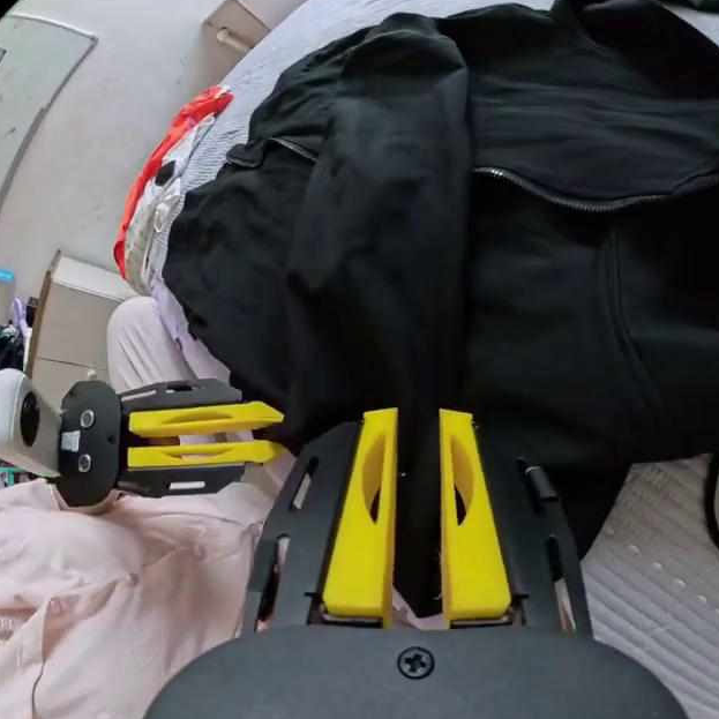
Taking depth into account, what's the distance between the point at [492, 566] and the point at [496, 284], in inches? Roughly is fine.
About 6 inches apart.
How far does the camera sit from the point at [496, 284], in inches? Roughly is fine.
Looks like 7 inches.
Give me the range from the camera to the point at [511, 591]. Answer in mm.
The depth is 49 millimeters.
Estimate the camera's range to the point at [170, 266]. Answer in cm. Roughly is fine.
About 50 centimeters from the camera.
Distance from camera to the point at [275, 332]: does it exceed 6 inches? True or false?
True
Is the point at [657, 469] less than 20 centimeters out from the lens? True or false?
True
